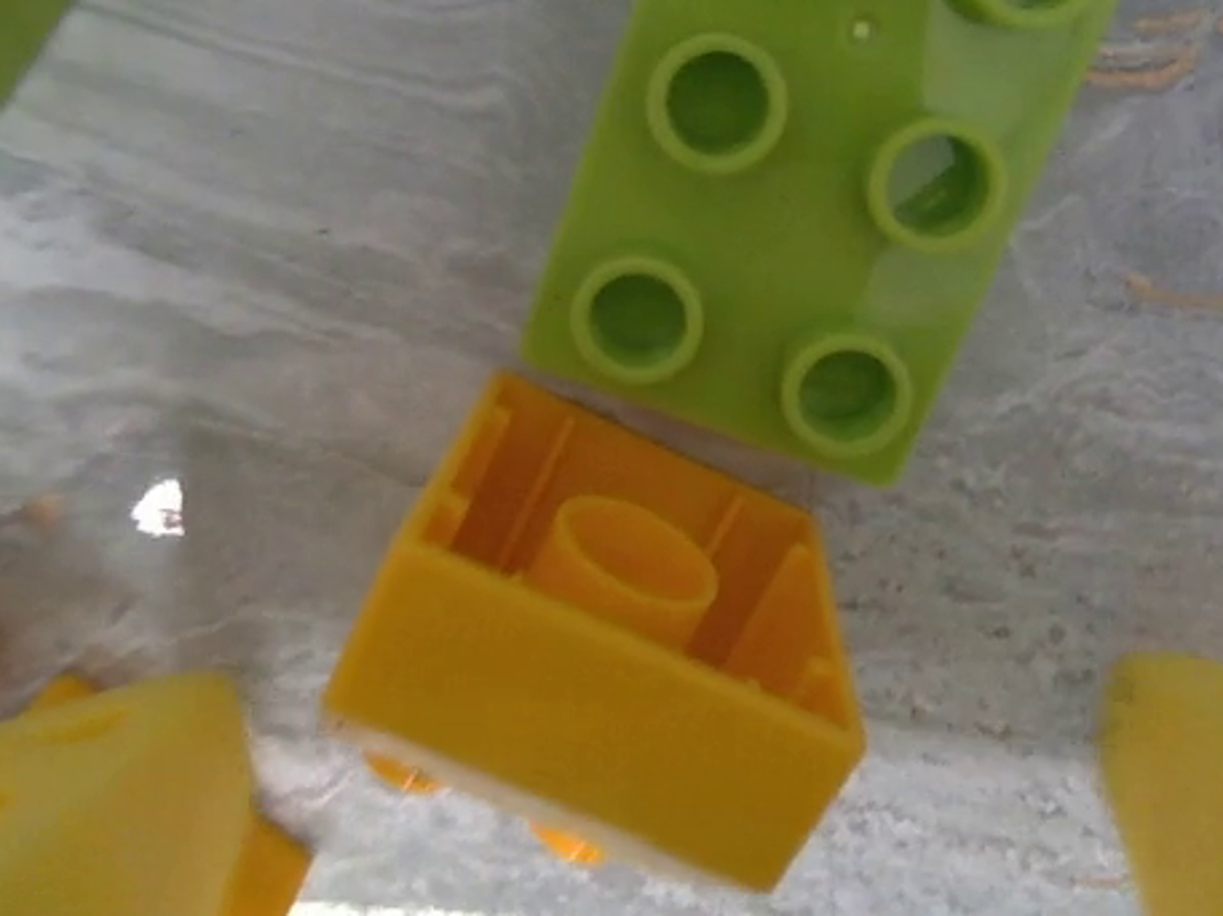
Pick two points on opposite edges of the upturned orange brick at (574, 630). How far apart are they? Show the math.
True size ≈ 3.2 cm
Endpoints: (394, 546), (856, 763)
Size in the image = √((856 - 394)² + (763 - 546)²) = 510 px
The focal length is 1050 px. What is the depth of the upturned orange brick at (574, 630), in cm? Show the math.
Depth = focal length × true size / size in the image = 1050 × 3.2 / 510 = 6.6 cm
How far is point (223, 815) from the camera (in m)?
0.090
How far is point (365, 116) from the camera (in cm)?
8.5
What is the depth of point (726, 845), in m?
0.067
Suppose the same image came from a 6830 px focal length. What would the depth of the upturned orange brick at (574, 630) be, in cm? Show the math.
Depth = focal length × true size / size in the image = 6830 × 3.2 / 510 = 42.9 cm
